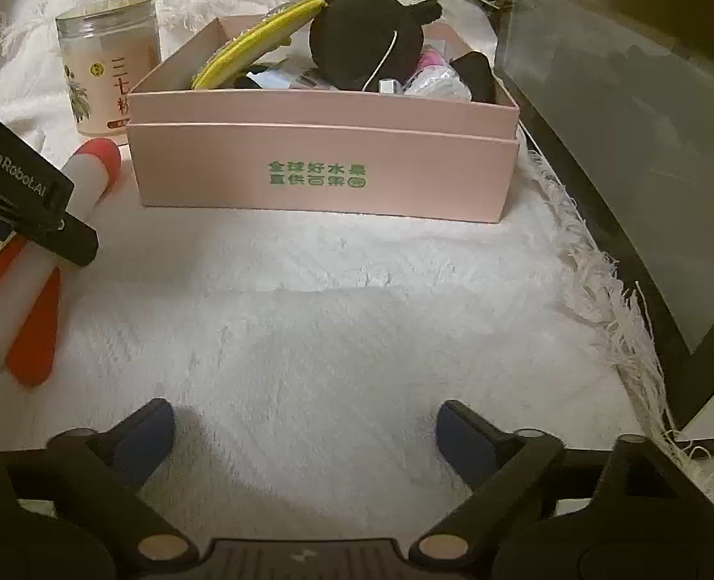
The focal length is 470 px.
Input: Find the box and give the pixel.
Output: column 323, row 170
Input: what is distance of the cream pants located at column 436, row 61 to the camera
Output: Not in the image
